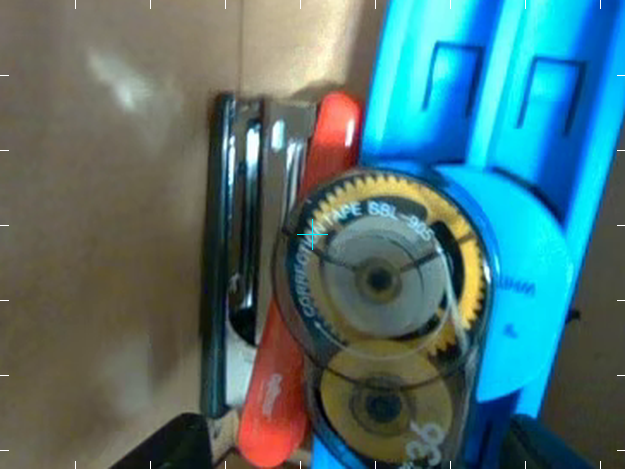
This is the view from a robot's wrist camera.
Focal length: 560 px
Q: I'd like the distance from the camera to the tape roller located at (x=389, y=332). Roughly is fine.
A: 11 centimeters
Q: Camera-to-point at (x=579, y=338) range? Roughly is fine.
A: 14 centimeters
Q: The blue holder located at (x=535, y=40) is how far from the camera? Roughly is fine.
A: 11 centimeters
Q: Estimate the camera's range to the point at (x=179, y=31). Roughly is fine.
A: 13 centimeters
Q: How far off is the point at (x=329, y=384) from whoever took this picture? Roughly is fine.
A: 12 centimeters
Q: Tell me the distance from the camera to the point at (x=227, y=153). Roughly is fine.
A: 15 centimeters
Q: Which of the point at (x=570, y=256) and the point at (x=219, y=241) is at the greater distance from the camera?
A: the point at (x=219, y=241)
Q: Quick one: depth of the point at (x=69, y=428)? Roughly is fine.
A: 12 centimeters
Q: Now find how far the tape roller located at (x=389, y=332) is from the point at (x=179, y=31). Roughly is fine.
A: 8 centimeters
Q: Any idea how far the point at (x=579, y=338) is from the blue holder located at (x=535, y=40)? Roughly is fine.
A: 8 centimeters
